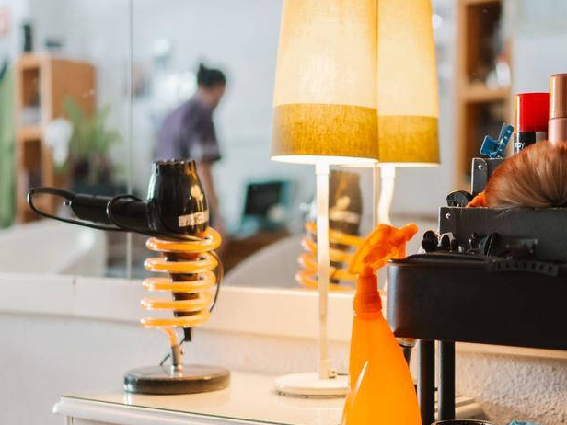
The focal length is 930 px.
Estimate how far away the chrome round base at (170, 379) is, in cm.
142.2
